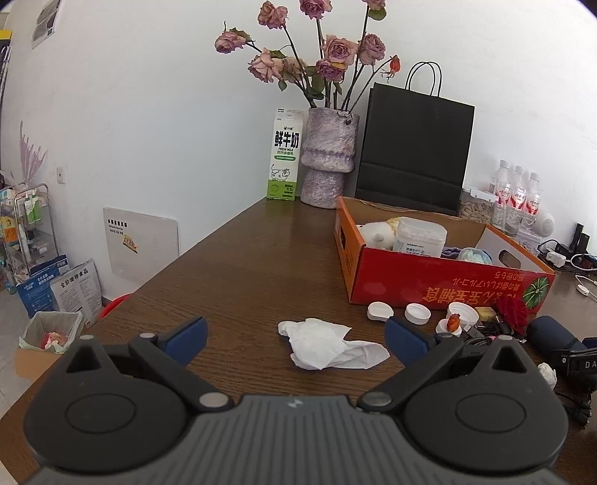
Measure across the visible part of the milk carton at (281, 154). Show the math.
Actual size: about 6.8 cm
Endpoints: (271, 153), (299, 156)
Size in pixels = sqrt((299 - 271)^2 + (156 - 153)^2) = 28 px
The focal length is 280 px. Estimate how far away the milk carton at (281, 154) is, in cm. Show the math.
Distance = focal length * actual size / size in pixels = 280 * 6.8 / 28 = 68.0 cm
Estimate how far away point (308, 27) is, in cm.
60.0
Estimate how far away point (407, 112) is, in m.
0.555
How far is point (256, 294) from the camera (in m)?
0.309
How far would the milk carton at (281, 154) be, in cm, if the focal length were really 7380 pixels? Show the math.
Distance = focal length * actual size / size in pixels = 7380 * 6.8 / 28 = 1792.3 cm
